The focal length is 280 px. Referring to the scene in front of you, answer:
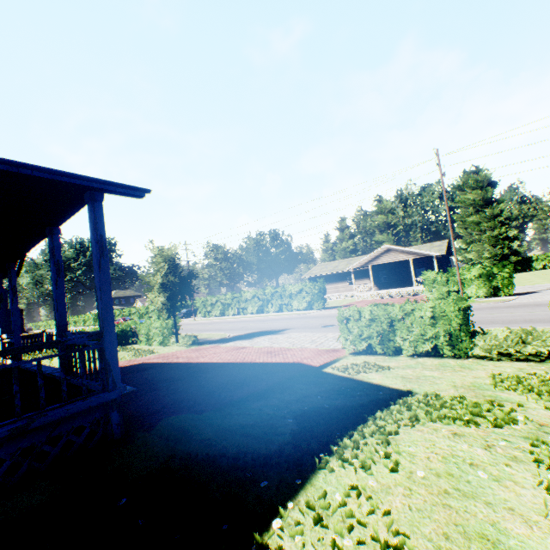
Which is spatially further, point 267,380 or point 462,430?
point 267,380

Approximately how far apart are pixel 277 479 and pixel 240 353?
33.0ft

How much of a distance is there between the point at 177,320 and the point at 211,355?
7.26 meters

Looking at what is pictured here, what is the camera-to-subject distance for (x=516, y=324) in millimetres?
12000

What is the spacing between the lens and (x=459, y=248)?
244 feet

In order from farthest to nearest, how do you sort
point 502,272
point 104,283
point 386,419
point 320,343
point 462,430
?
point 502,272 > point 320,343 > point 104,283 > point 386,419 > point 462,430

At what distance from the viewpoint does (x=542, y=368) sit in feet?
22.7

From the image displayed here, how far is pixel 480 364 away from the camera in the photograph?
7.68 metres

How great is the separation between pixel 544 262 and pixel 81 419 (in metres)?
72.2

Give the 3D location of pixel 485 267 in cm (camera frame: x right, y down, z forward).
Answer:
(1654, -57, 2156)

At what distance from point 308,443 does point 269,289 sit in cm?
3101

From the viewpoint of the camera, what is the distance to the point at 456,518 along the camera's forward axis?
229 cm

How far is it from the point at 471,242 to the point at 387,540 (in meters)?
81.0

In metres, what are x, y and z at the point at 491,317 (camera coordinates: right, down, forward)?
(11.15, 2.18, 14.12)

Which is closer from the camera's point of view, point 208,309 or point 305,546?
point 305,546

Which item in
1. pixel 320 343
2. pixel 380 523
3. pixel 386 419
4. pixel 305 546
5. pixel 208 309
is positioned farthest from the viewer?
pixel 208 309

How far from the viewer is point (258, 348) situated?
14.1 m

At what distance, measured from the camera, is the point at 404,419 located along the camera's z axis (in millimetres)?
4207

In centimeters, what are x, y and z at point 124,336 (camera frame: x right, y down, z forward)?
(-1183, 482, 2156)

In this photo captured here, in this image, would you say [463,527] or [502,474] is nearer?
[463,527]

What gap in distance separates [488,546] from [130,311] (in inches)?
2539

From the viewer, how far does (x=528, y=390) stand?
5.33 meters

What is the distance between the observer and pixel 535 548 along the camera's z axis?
1.97m
